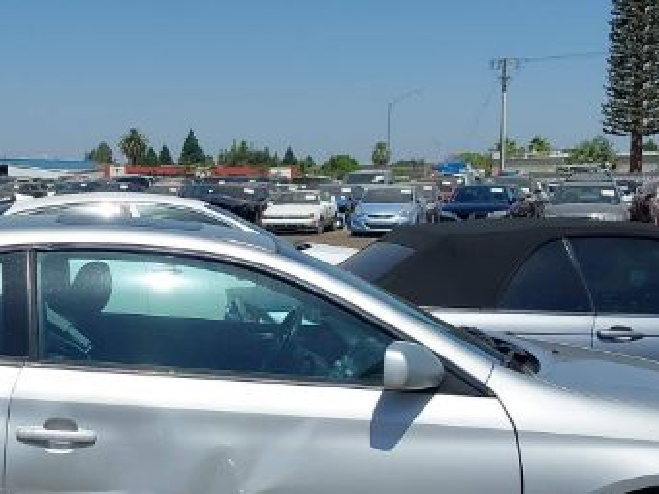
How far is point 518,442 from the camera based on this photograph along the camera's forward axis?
146 inches

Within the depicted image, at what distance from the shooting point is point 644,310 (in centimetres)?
667

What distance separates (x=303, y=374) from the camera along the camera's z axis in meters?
3.74

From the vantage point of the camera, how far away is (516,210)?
119 feet

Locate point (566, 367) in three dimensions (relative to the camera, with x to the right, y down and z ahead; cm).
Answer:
(81, 42, 435)

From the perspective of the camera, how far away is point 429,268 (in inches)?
268

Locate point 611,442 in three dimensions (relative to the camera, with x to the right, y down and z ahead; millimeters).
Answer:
(832, 588, 3777)

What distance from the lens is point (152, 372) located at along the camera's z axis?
3621mm

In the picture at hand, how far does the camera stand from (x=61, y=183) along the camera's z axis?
63523 millimetres

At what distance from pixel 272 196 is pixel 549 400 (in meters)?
36.4

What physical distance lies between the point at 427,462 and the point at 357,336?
441 millimetres

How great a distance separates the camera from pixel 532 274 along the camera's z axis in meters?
6.60

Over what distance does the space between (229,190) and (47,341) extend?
42200 mm

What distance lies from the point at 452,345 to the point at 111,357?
1.06 m

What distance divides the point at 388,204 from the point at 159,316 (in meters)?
31.6

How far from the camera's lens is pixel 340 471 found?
142 inches

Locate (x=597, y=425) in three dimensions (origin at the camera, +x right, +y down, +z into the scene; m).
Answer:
(0.80, 0.54, 3.80)

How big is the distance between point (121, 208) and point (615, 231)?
14.5 feet
